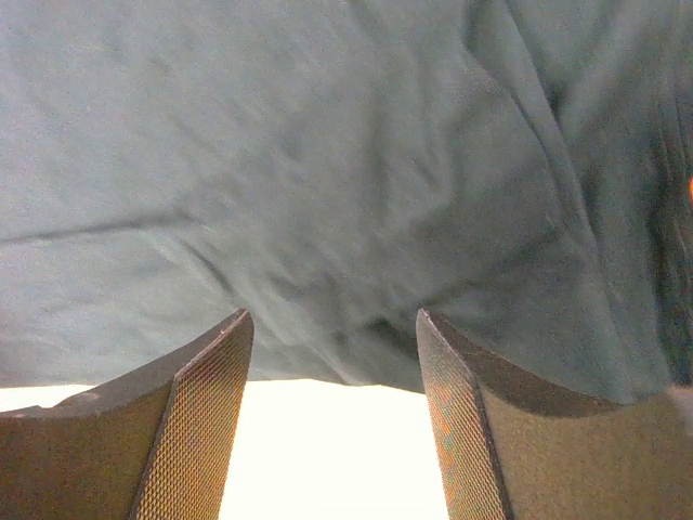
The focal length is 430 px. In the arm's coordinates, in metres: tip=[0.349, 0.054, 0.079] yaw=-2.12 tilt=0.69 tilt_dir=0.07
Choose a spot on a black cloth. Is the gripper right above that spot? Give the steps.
Black cloth: pixel (330, 167)
Spot straight below the gripper: (389, 267)
Gap right in the picture ~ -0.032 m
Gap up in the picture ~ 0.044 m
Picture right, in the arm's axes = (cos(yaw), sin(yaw)) = (cos(-2.12), sin(-2.12)) = (-0.522, -0.853)
Picture up, in the arm's axes = (-sin(yaw), cos(yaw)) = (0.853, -0.522)
Move = gap right * picture right + gap up * picture up = -0.032 * (-0.522, -0.853) + 0.044 * (0.853, -0.522) = (0.054, 0.004) m
New position = tip + move = (0.349, 0.054) + (0.054, 0.004) = (0.403, 0.058) m
Distance to move = sqrt(0.054**2 + 0.004**2) = 0.054 m
Lined up (within 0.02 m)? 0.054 >= 0.02, so no
